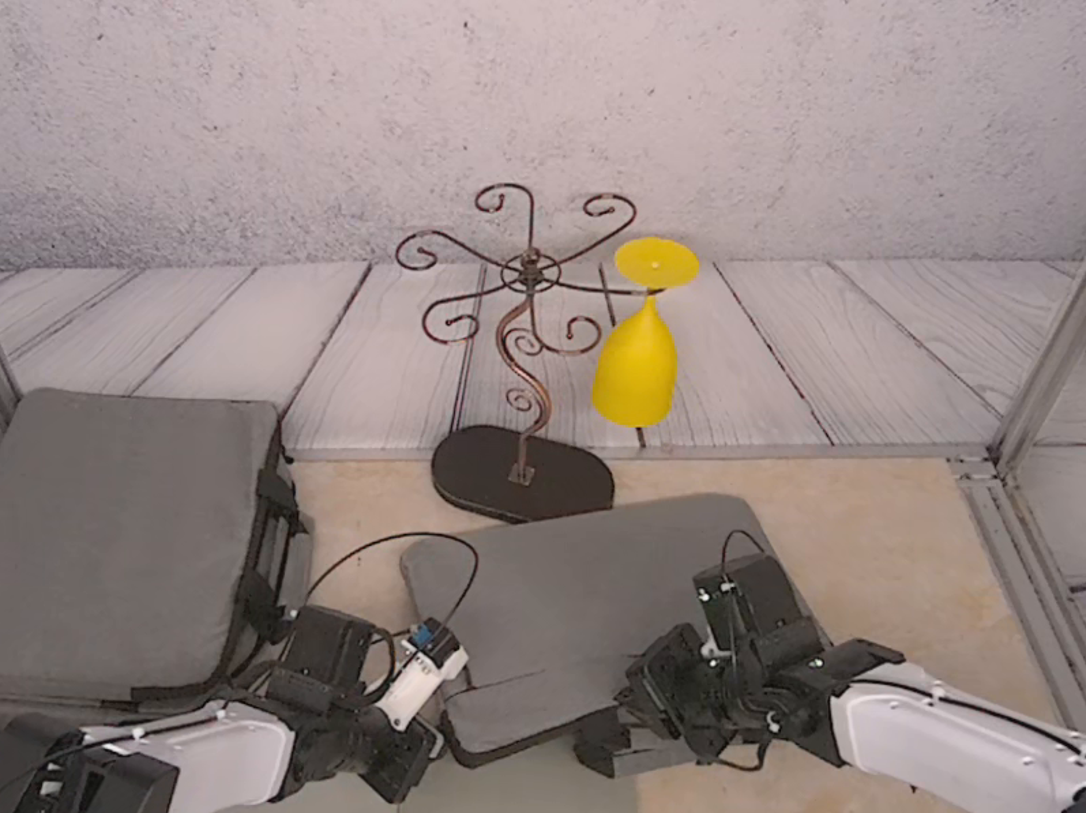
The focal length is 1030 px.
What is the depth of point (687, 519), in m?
1.149
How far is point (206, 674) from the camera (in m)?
0.948
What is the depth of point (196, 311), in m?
1.125
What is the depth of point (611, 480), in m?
1.182
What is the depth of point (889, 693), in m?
0.620
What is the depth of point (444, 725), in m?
0.932
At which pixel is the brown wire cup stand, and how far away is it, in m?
(523, 470), 1.180 m
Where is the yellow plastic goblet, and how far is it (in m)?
(634, 354), 0.979 m
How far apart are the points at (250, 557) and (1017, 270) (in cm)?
85.8
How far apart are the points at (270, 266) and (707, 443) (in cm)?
56.5
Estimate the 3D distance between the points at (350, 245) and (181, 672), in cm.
46.6
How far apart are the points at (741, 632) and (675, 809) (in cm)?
27.2
